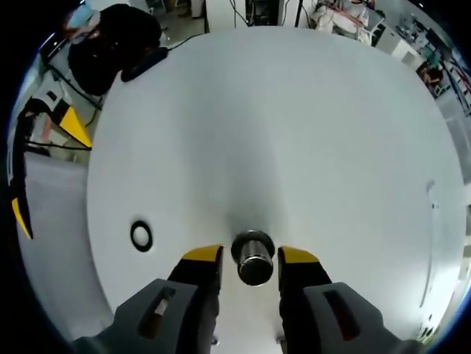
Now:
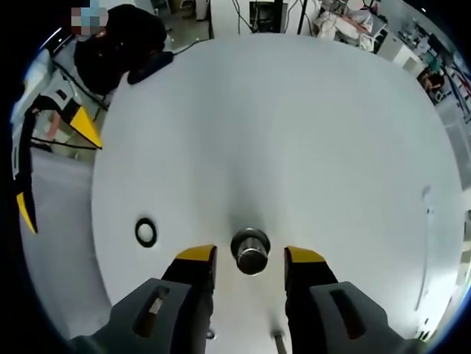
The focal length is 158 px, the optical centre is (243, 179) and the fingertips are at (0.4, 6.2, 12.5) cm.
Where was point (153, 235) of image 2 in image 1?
[149, 239]
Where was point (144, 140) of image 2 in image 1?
[138, 139]
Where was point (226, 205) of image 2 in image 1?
[225, 206]
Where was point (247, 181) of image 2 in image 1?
[247, 179]
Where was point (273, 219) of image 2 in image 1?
[275, 220]
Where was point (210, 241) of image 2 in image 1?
[213, 242]
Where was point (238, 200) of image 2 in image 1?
[238, 200]
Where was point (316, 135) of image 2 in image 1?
[318, 130]
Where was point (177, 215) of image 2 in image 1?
[173, 217]
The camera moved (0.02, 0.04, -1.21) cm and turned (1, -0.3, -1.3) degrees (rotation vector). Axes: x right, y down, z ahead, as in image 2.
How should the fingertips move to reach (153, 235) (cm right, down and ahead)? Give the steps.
Match in image 1: (149, 239)
Lens distortion: too large to triangulate
Depth ≈ 15.1 cm
Right of the camera ≈ -10.3 cm
Down from the camera ≈ 6.5 cm
Offset = (right, down, depth) − fingertips = (-10.3, 6.5, 15.1) − (0.4, 6.2, 12.5) = (-10.7, 0.3, 2.6) cm
Between the fingers? no
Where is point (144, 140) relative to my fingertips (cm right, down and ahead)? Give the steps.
Match in image 1: (138, 139)
Lens distortion: too large to triangulate
Depth ≈ 18.5 cm
Right of the camera ≈ -13.9 cm
Down from the camera ≈ -5.4 cm
Offset = (right, down, depth) − fingertips = (-13.9, -5.4, 18.5) − (0.4, 6.2, 12.5) = (-14.3, -11.6, 6.0) cm
Between the fingers? no
